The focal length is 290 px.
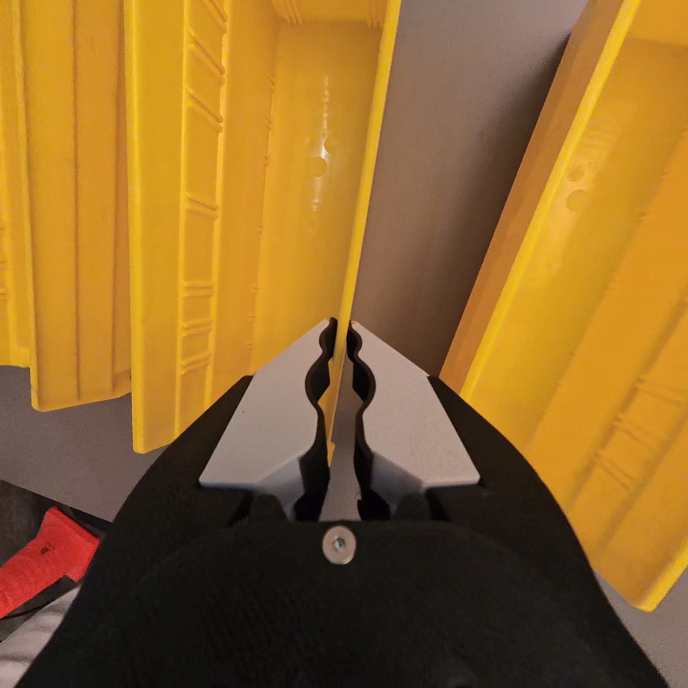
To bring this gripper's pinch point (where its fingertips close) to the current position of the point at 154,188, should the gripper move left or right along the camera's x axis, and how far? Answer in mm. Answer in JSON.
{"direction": "left", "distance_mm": 89}

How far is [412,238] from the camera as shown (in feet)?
0.68

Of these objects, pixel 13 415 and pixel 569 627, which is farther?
pixel 13 415

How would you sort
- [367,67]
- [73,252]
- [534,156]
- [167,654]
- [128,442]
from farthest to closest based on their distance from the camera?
1. [128,442]
2. [367,67]
3. [73,252]
4. [534,156]
5. [167,654]

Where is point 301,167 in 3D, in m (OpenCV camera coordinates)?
(-0.030, -0.126, 0.206)

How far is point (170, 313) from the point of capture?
16.0 centimetres

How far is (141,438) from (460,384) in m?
0.17

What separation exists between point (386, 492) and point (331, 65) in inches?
9.81

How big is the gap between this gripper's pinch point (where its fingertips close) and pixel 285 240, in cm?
10.2

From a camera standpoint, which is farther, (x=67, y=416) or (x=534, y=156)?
(x=67, y=416)

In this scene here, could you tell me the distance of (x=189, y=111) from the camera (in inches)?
5.74

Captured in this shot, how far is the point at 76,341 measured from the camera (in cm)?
17.9

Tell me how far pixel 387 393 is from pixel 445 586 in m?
0.05

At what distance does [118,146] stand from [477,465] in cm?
25.3

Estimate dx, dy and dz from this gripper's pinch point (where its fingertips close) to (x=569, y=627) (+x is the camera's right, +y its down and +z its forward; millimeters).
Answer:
(34, 54, -112)

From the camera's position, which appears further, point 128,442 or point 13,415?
point 13,415

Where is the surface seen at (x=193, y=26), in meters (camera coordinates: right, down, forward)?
(-0.072, -0.151, 0.138)

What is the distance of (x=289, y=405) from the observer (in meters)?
0.08

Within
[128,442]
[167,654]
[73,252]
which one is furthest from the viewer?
[128,442]

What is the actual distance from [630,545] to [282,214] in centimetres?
27.3

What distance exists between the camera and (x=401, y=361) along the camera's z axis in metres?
0.10

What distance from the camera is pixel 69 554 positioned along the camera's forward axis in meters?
1.37

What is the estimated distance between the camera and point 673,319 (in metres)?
0.14

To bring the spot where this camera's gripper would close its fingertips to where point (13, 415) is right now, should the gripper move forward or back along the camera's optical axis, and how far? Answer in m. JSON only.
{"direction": "forward", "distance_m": 0.158}

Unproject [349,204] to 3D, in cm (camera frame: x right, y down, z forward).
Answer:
(0.4, -9.8, 20.4)

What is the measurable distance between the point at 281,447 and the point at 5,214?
0.913 ft

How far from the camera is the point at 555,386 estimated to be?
0.20 meters
